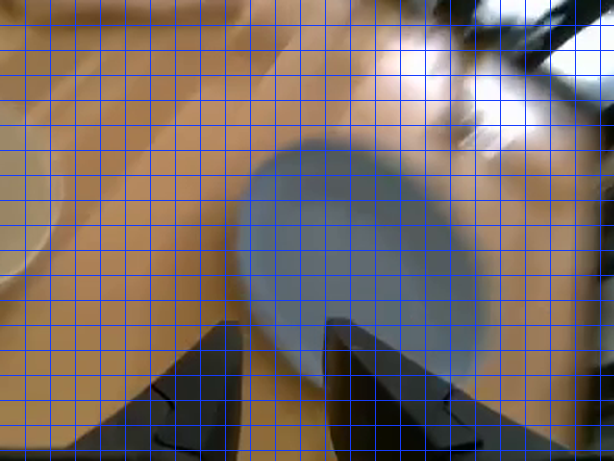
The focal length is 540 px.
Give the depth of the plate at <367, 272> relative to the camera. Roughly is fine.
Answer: 508 mm
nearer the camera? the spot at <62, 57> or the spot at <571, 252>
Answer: the spot at <62, 57>
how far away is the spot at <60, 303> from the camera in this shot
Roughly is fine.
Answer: 355 mm
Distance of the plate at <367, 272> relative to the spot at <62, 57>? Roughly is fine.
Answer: 336 mm
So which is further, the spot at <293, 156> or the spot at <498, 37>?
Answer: the spot at <498, 37>
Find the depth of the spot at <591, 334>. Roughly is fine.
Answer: 623 mm
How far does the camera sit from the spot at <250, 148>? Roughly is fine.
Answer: 512 mm
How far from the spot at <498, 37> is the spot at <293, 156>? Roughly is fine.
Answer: 482 mm
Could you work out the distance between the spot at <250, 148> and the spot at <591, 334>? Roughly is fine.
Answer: 419 mm
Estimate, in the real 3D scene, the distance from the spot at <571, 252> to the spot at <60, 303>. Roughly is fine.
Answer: 581 mm
